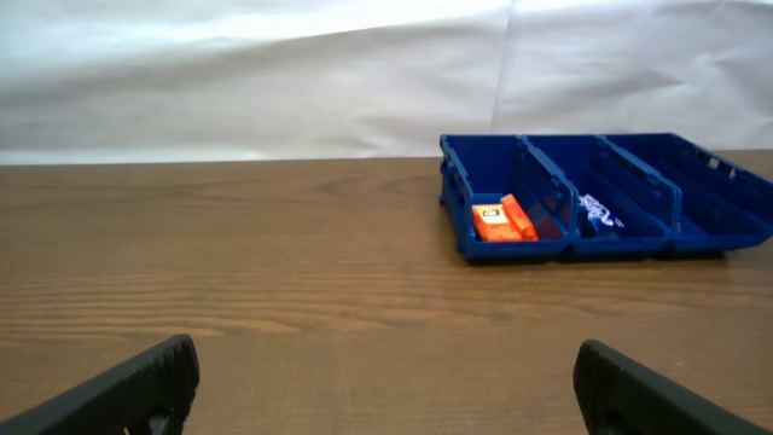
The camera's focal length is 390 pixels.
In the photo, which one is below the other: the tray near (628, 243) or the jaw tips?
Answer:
The jaw tips.
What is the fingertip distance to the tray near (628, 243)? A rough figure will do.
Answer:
Approximately 37 centimeters.
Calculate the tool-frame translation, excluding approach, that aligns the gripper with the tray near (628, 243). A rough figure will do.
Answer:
Right 22 centimeters / down 11 centimeters.
